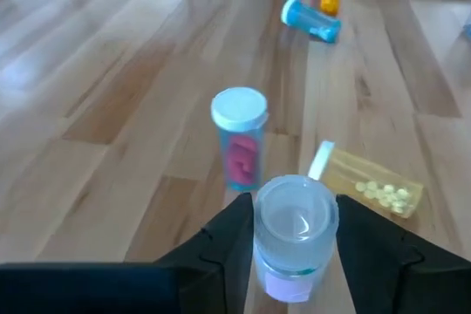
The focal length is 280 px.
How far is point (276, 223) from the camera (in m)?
0.100
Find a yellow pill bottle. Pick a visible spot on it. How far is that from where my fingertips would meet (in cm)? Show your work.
Where the fingertips would meet: at (299, 208), depth ~ 11.0 cm
Yellow pill bottle: at (355, 178), depth ~ 17.8 cm
Forward = object depth - fingertip depth = 17.8 - 11.0 = 6.8 cm
Right of the fingertips ~ 4.2 cm
Down from the fingertips ~ -0.7 cm
Distance = sqrt(forward**2 + right**2 + down**2) = sqrt(6.8**2 + 4.2**2 + (-0.7)**2) = 8.0 cm
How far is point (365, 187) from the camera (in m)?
0.175
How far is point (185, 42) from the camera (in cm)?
28.9
